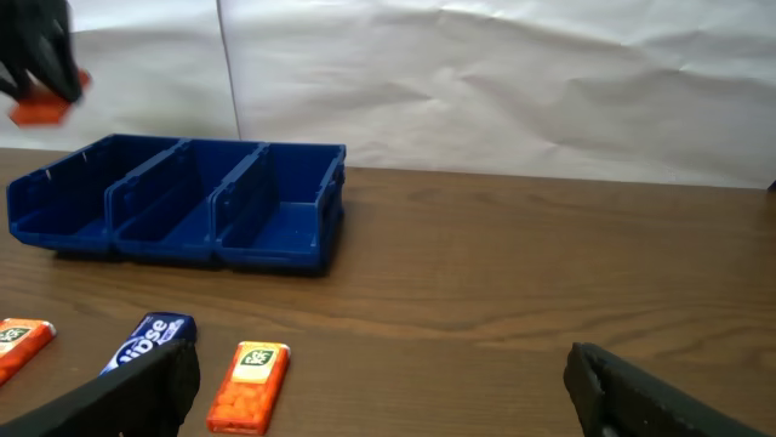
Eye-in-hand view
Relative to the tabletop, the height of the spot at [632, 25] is 0.211 meters.
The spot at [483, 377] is 0.000 meters above the tabletop.
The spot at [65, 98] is 0.163 meters above the tabletop.
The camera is 0.248 meters above the tabletop.
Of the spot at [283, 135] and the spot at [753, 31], the spot at [283, 135] is lower.
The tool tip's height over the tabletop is 0.171 meters.
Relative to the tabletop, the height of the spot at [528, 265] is 0.000 meters.
